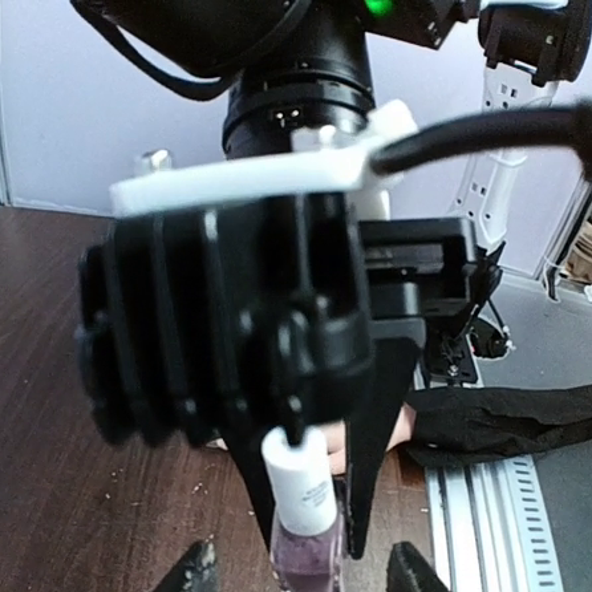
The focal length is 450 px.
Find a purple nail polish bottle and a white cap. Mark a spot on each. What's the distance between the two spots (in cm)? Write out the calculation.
Purple nail polish bottle: pixel (305, 554), depth ~ 11.1 cm
White cap: pixel (300, 470), depth ~ 10.2 cm
Difference in the image plane ~ 2.8 cm
Depth difference = 11.1 - 10.2 = 0.9 cm
Distance = sqrt(difference in the image plane**2 + depth difference**2) = sqrt(2.8**2 + 0.9**2) = 2.9 cm
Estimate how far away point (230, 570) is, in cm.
30.3
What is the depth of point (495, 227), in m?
0.420
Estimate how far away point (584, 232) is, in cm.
78.3
